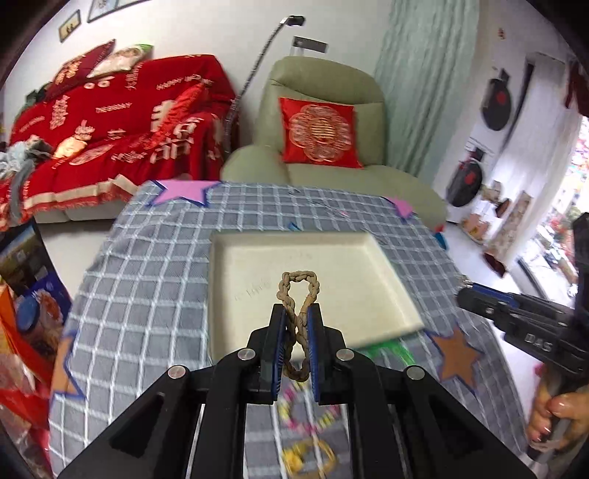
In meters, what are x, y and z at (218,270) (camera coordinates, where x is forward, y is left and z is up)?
(0.322, 0.116, -0.027)

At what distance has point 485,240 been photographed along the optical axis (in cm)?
172.5

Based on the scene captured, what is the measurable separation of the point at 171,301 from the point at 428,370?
377 millimetres

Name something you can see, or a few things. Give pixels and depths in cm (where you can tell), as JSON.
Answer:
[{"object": "grey checked tablecloth", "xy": [147, 279], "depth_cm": 28.5}, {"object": "tan braided rope bracelet", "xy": [297, 292]}]

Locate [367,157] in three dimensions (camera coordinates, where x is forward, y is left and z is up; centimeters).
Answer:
(116.5, -39.9, 53.7)

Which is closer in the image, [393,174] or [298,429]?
[298,429]

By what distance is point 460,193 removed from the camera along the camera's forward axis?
1608mm

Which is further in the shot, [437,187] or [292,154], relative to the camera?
[437,187]

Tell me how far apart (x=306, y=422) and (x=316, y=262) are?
247 millimetres

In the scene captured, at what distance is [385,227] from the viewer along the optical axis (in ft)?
1.676

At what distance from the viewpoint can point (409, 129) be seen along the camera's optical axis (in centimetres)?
106.3

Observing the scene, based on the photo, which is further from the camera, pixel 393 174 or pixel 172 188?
pixel 393 174

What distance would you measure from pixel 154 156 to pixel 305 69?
0.920 m

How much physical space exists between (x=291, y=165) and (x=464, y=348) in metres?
0.927

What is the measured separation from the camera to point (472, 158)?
1.357 metres

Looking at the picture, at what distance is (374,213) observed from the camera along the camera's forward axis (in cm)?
54.4

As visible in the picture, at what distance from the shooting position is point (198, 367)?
21.8 centimetres

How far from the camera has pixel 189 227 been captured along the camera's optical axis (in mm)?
383
